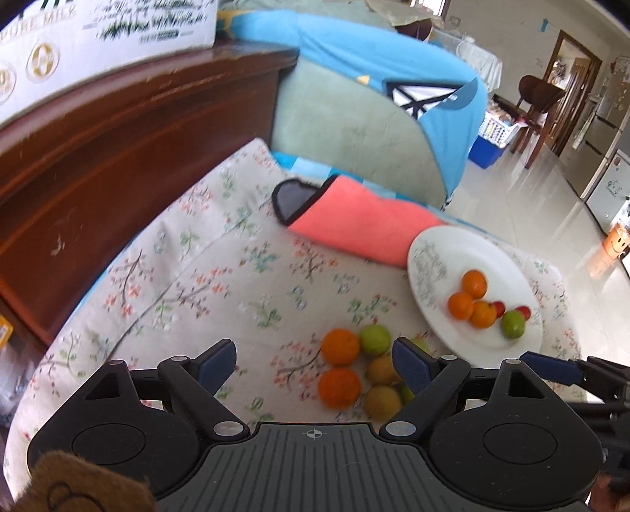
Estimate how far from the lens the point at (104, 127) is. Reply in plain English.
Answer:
About 150 mm.
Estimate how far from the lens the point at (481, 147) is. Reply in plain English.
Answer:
About 1454 mm.
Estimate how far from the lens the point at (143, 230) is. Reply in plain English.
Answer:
About 255 mm.
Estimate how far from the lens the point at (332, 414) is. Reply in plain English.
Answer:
About 207 mm.
